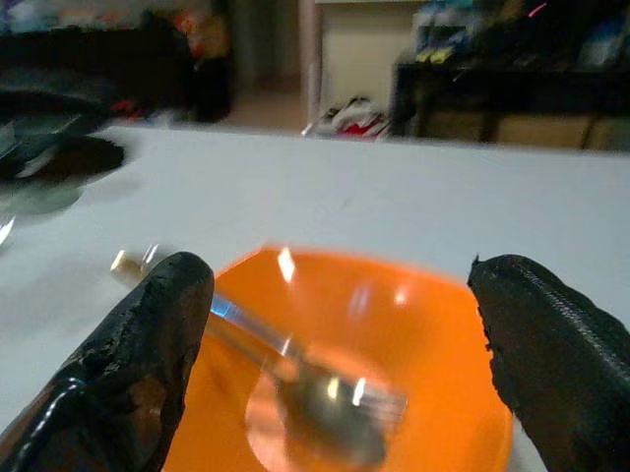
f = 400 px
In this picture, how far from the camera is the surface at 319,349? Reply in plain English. 266 mm from the camera.
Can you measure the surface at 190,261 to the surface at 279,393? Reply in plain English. roughly 179 mm
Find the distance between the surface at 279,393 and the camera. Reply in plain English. The depth is 247 mm.
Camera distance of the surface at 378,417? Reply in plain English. Maybe 225 mm.
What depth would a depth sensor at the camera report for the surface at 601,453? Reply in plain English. 62 mm or so.
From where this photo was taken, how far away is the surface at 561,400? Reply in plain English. Looks like 69 mm.
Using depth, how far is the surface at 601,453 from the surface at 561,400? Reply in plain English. Around 9 mm, point to point.
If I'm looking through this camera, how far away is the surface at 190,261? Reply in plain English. That's 94 mm.
